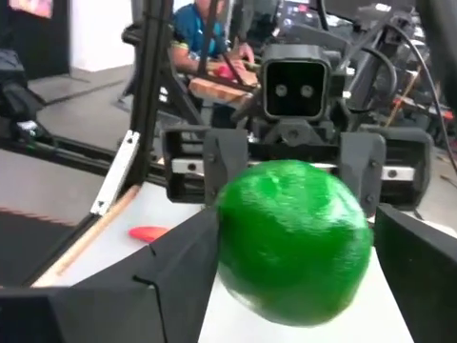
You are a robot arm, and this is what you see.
- In 3D, how far are the fingertips from the fruit located at (296,237)?
- 11 mm.
